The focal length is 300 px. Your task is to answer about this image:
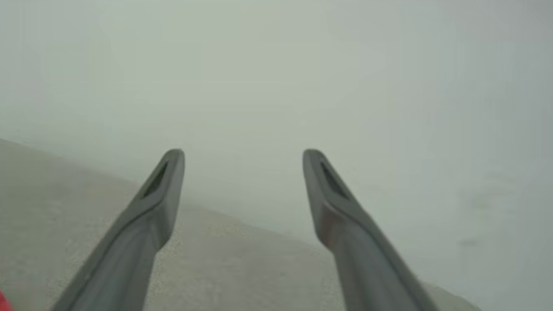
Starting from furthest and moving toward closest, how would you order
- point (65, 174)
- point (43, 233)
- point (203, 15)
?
point (203, 15), point (65, 174), point (43, 233)

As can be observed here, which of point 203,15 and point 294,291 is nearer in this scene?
point 294,291

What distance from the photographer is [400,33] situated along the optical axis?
554 mm

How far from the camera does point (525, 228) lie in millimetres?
612

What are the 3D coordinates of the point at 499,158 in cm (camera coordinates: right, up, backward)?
(40.4, -0.5, -58.7)

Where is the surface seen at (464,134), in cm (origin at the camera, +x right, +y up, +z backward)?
(34.1, 4.0, -58.5)

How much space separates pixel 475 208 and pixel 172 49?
69.2 centimetres

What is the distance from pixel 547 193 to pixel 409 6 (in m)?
0.423

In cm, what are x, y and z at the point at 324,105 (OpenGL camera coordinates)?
(9.4, 10.1, -60.7)

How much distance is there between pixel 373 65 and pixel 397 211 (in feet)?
0.969

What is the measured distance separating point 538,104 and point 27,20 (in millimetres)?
1122

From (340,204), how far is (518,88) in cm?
62.7

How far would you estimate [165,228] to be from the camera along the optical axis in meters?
0.082

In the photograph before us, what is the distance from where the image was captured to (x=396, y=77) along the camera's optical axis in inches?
22.65

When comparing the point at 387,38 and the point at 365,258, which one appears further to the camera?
the point at 387,38

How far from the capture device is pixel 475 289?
661 mm

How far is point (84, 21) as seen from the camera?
0.639m

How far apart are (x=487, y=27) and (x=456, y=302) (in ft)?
1.483

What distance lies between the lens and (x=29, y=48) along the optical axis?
683 millimetres

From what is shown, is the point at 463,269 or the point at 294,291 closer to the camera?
the point at 294,291

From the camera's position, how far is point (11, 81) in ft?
2.360

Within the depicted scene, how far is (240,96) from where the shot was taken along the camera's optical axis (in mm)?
626

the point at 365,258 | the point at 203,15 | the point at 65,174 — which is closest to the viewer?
the point at 365,258
